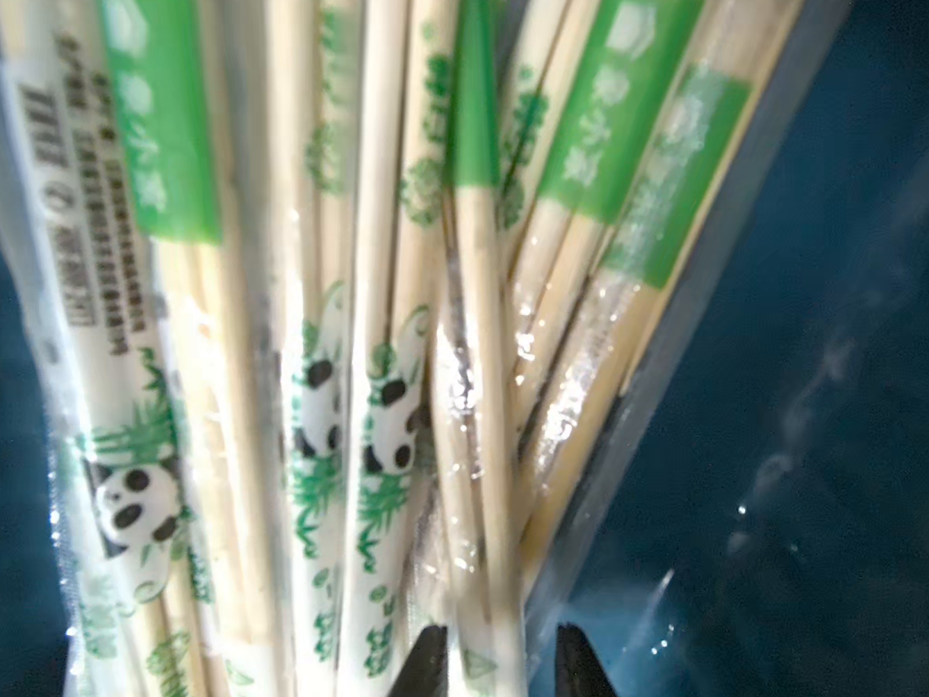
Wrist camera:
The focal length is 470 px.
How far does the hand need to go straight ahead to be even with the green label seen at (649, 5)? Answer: About 0.8 cm.
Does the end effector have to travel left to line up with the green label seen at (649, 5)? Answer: No
